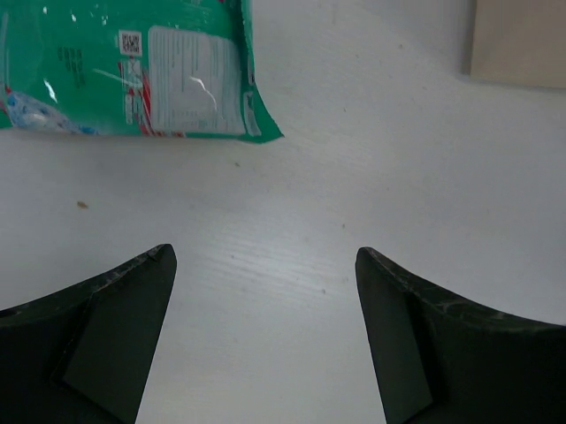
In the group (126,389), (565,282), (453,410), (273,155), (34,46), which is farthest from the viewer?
(565,282)

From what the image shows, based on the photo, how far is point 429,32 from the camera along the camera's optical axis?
0.253 metres

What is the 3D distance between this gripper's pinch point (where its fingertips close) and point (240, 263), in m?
0.112

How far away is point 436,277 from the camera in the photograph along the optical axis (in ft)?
0.981

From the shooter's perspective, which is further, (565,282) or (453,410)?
(565,282)

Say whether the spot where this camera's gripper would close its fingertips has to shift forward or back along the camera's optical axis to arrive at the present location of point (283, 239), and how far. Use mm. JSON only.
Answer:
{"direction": "forward", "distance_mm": 112}

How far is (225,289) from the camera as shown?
0.851 feet

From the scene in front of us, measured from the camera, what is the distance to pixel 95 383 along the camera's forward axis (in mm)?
86

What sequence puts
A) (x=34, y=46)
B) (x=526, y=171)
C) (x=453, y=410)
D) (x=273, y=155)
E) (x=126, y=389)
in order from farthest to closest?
(x=526, y=171), (x=273, y=155), (x=34, y=46), (x=126, y=389), (x=453, y=410)

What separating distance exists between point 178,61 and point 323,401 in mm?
287

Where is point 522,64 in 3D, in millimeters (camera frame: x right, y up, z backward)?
(178, 109, -248)

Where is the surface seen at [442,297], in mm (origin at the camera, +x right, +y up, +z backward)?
(43, -21, -89)

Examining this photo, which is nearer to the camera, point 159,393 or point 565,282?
point 159,393

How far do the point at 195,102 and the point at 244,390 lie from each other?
224mm

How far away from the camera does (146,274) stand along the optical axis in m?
0.119

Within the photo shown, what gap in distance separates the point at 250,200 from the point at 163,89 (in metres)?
0.093

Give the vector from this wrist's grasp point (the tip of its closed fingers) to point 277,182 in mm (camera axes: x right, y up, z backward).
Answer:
(6, 41, -102)

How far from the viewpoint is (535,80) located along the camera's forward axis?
25.1cm

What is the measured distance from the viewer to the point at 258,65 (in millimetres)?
233

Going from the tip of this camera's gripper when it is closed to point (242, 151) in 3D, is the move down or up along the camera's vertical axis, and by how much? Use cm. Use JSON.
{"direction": "up", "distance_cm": 6.1}

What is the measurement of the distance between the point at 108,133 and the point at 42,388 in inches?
6.77

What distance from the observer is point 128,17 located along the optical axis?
0.622ft

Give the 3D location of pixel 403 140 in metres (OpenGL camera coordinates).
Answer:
(0.098, 0.058, -0.266)

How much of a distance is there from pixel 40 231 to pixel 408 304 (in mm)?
232

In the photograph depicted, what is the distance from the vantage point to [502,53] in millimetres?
247

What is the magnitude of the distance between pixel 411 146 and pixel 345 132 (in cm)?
5.7

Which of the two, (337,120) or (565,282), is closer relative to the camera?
(337,120)
